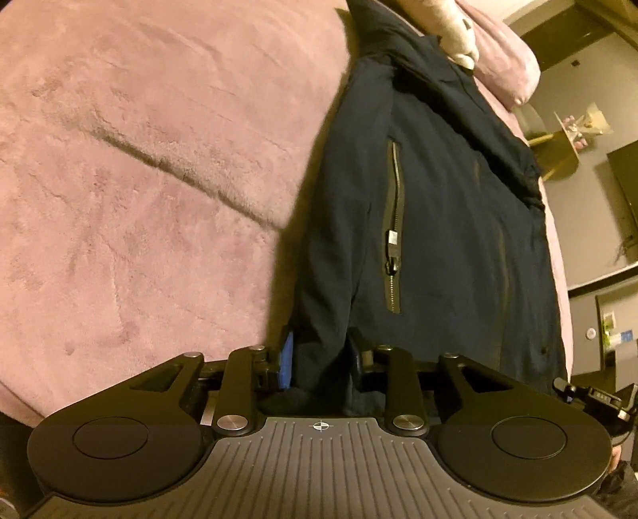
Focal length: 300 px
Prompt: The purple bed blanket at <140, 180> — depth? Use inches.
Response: About 5.5 in

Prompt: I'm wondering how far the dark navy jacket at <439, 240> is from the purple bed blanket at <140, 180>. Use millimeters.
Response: About 221 mm

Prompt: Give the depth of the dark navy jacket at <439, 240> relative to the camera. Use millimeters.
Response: About 233 mm

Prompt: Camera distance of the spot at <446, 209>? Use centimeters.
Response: About 25.2 cm

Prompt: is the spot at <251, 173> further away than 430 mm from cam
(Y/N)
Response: N

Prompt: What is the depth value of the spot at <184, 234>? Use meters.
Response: About 0.149 m

